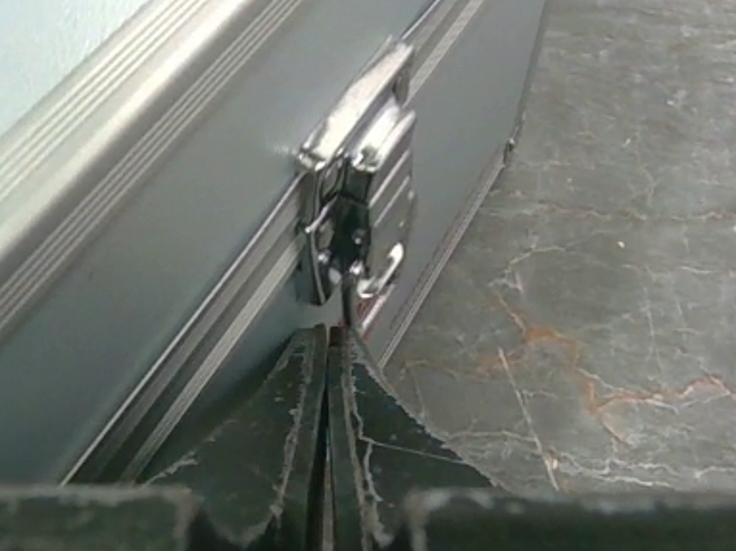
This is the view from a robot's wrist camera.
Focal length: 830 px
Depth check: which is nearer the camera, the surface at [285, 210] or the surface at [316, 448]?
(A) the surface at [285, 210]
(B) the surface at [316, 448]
(B)

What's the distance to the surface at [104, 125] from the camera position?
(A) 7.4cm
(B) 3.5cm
(A)

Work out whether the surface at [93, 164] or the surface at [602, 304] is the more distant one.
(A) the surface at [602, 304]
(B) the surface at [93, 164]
(A)

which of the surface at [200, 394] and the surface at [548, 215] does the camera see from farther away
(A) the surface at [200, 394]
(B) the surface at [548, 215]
(B)

